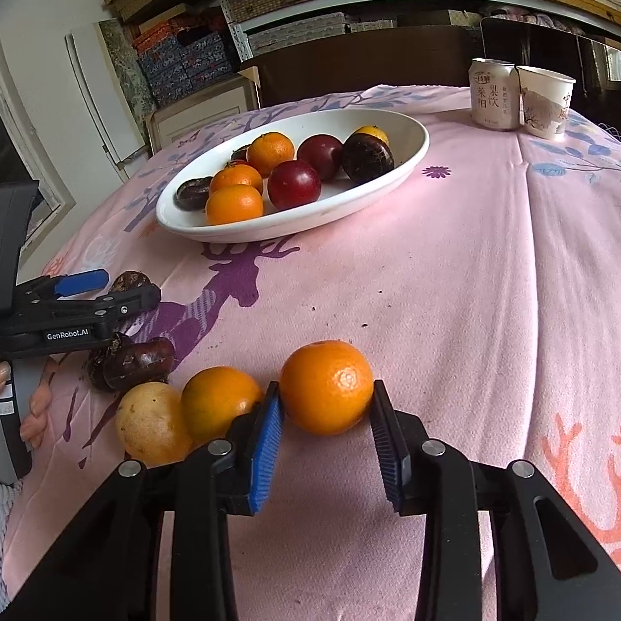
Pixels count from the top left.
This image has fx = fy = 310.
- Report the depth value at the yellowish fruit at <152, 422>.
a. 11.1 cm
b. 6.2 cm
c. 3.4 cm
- a
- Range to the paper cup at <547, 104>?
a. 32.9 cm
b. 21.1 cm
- b
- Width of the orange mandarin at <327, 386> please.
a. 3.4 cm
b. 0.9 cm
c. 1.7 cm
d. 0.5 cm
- a
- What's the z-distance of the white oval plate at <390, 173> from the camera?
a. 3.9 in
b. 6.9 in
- b
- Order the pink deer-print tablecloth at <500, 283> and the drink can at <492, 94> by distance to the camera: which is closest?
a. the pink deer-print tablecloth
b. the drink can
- a
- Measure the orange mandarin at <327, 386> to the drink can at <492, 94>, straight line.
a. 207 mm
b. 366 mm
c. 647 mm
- b
